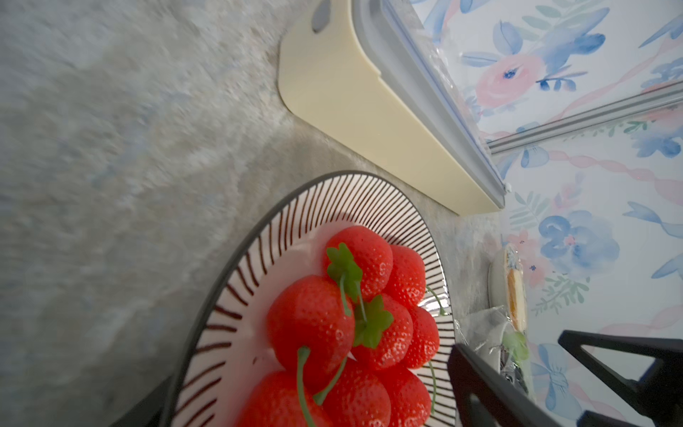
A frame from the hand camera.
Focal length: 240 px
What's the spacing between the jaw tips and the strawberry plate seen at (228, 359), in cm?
roughly 4.0 cm
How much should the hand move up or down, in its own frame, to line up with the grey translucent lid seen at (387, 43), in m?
up by 0.107 m
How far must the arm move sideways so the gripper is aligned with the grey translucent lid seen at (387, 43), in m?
right by 0.026 m
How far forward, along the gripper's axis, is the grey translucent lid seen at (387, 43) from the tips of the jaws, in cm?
roughly 8.3 cm
